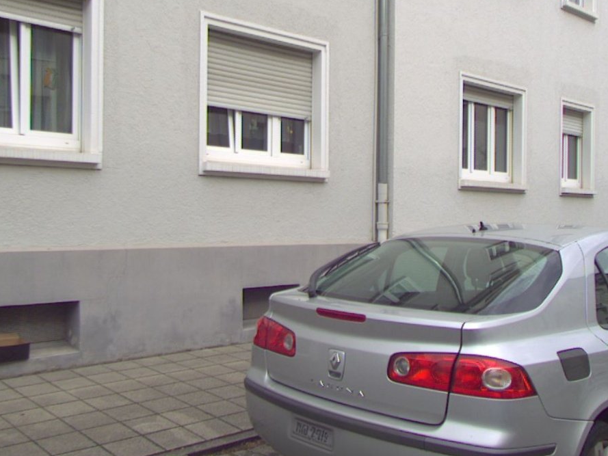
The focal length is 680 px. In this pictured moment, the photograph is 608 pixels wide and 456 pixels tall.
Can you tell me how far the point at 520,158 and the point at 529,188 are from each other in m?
0.49

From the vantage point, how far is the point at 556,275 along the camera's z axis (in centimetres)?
302

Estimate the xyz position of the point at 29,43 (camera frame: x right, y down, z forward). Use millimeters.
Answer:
(-2429, -1568, 5858)

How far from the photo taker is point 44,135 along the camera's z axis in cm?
599

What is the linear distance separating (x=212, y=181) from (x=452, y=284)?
9.86ft

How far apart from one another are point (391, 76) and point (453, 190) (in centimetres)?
189

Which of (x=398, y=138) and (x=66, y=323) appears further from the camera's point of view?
(x=398, y=138)

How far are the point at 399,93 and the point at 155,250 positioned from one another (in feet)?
12.9

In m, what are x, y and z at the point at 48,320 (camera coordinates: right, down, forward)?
(-2.29, 0.80, 5.98)

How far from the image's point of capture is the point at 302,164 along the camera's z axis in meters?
8.11

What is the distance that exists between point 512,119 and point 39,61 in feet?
24.6

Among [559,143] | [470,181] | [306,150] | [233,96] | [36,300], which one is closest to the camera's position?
[36,300]

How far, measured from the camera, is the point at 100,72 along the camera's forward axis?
6.09 meters

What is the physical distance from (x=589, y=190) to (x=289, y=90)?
6863mm

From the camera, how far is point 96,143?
6.09 meters

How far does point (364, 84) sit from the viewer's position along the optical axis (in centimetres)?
850

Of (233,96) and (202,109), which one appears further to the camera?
(233,96)

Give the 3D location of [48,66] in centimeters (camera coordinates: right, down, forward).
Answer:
(-237, -144, 615)

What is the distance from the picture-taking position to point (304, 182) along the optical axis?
7.86 m

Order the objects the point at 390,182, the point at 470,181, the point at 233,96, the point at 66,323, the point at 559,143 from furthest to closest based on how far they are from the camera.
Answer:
the point at 559,143 > the point at 470,181 > the point at 390,182 > the point at 233,96 > the point at 66,323

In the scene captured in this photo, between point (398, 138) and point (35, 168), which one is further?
point (398, 138)

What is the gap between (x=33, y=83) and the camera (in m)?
6.14

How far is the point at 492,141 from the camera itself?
1057 centimetres
